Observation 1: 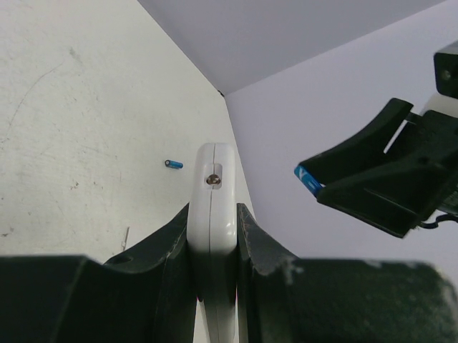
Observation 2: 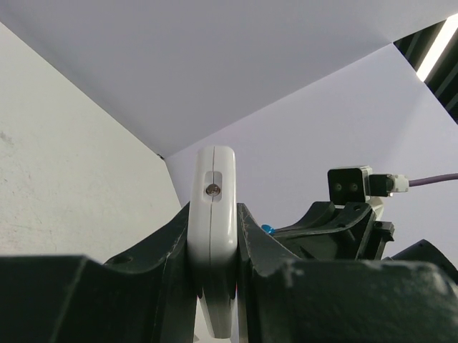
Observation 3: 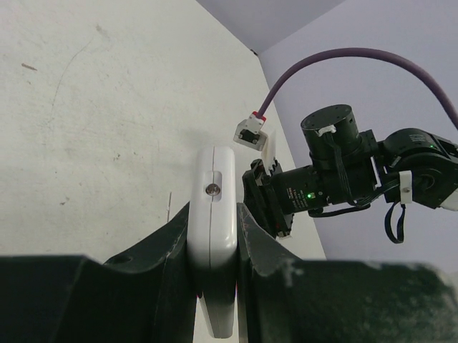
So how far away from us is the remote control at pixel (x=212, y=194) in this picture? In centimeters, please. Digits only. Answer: 9.5
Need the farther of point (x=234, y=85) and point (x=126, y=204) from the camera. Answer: point (x=234, y=85)
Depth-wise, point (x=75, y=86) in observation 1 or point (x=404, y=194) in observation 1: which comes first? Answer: point (x=404, y=194) in observation 1
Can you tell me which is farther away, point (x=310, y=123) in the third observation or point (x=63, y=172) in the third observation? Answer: point (x=310, y=123) in the third observation
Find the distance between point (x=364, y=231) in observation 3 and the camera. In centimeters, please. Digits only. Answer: 76.1
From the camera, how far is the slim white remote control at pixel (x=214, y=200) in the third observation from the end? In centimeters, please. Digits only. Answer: 9.6
